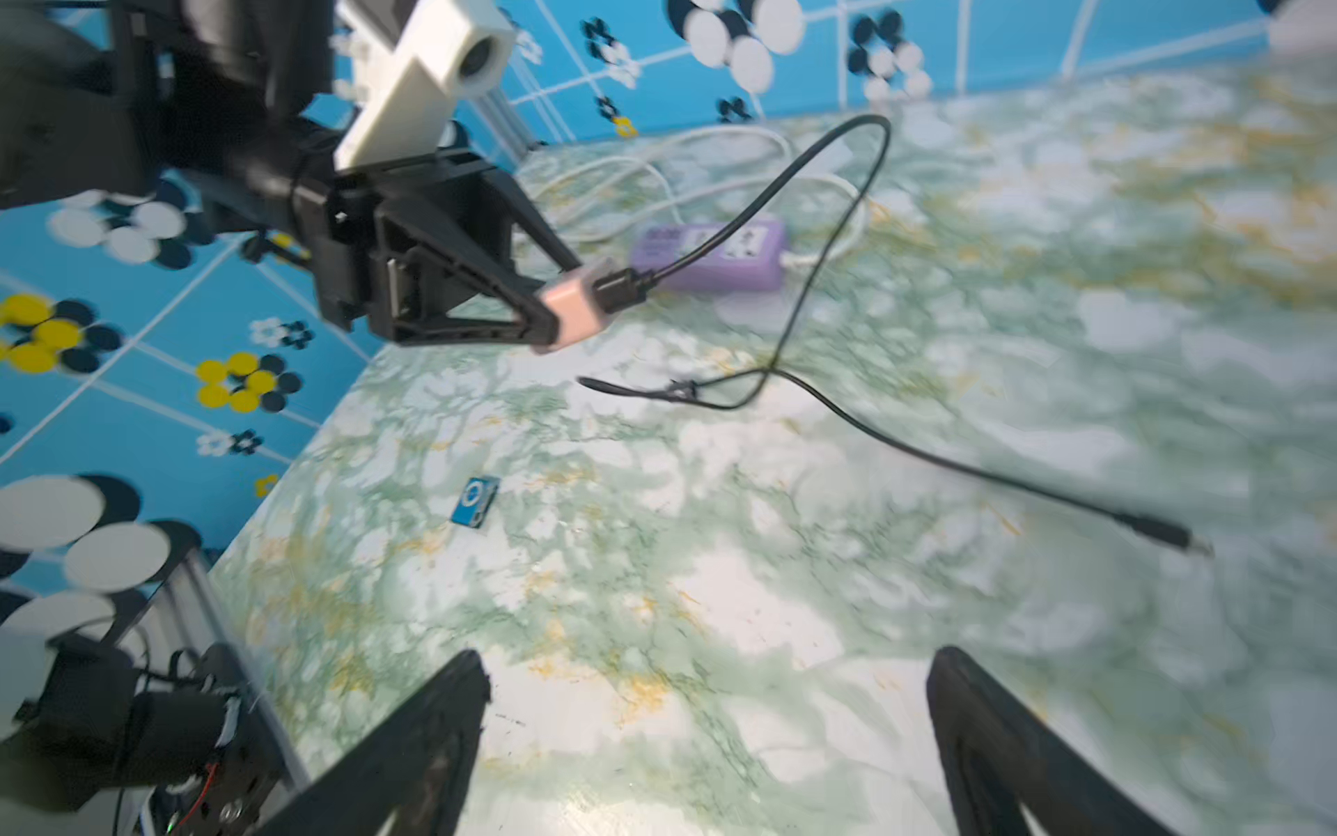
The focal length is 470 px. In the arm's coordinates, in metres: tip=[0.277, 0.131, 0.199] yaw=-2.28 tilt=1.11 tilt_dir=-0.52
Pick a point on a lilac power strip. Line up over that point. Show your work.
Lilac power strip: at (740, 265)
Where the gripper would land: (829, 729)
Gap right in the image ≈ -0.022 m
Gap up in the image ≈ 0.312 m
Image right, in the arm's axes = (cos(yaw), sin(yaw)) = (cos(-2.28), sin(-2.28)) = (-0.651, -0.759)
Image up, in the arm's axes = (-sin(yaw), cos(yaw)) = (0.759, -0.651)
Move = gap right · image right + gap up · image up = -0.022 · (-0.651, -0.759) + 0.312 · (0.759, -0.651) = (0.251, -0.186) m
Goal = tip + move = (0.277, 0.131) + (0.251, -0.186) = (0.528, -0.055) m
Length of the move = √(0.251² + (-0.186)²) = 0.312 m
Lined up before moving (within 0.02 m)? 0.312 ≥ 0.02, so no
